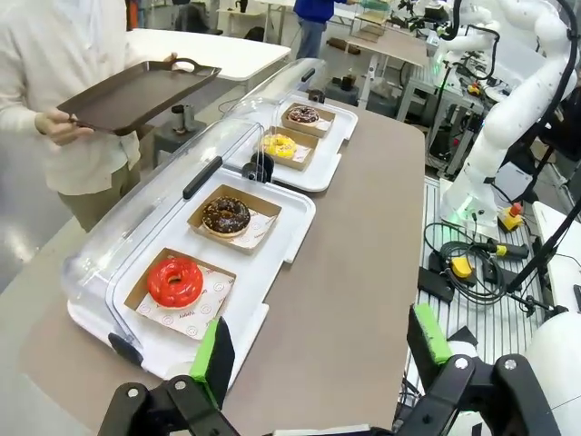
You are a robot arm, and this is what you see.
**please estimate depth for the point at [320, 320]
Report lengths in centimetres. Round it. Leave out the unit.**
53

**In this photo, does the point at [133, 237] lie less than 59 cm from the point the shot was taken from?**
Yep.

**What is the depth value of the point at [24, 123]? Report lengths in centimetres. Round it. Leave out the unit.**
52

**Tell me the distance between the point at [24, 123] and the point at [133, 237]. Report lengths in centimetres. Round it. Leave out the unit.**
47

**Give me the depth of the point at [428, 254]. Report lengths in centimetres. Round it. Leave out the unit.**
87

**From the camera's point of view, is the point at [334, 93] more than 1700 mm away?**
Yep.

